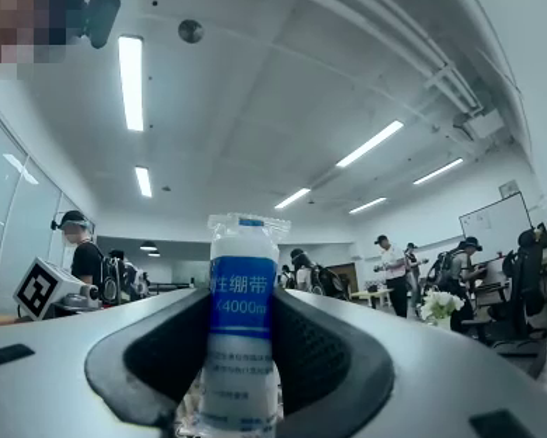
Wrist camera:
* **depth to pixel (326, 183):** 5.73 meters
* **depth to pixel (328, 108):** 3.31 meters
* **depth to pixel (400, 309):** 3.78 meters
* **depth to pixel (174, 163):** 4.36 meters
